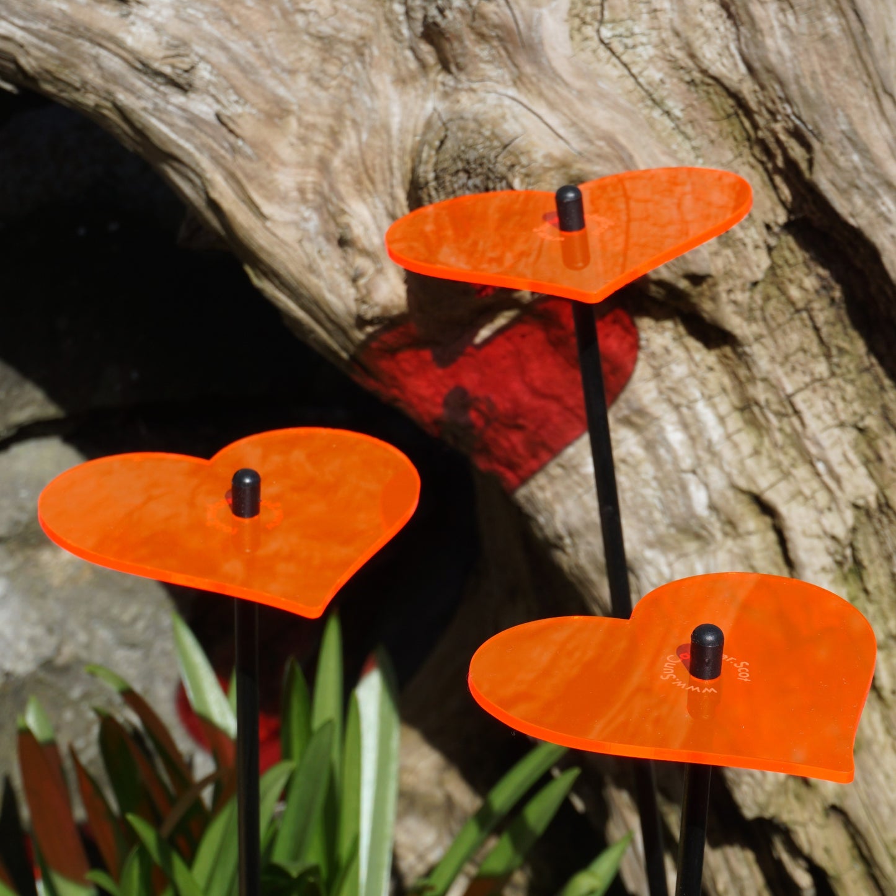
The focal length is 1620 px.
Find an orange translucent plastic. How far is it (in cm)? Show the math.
Pixel: (681, 712)
Edge pixels: (469, 680), (871, 676)
Size in pixels = sqrt((871 - 469)^2 + (680 - 676)^2) = 402 px
Actual size: about 18.9 cm
Distance = focal length * actual size / size in pixels = 1620 * 18.9 / 402 = 76.2 cm
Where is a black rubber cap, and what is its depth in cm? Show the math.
Pixel: (707, 652)
Edge pixels: (704, 680), (709, 622)
Size in pixels = sqrt((709 - 704)^2 + (680 - 622)^2) = 58 px
Actual size: about 2.6 cm
Distance = focal length * actual size / size in pixels = 1620 * 2.6 / 58 = 72.6 cm
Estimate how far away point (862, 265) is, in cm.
110.0
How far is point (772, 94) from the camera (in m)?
1.08
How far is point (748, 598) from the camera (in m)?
0.83
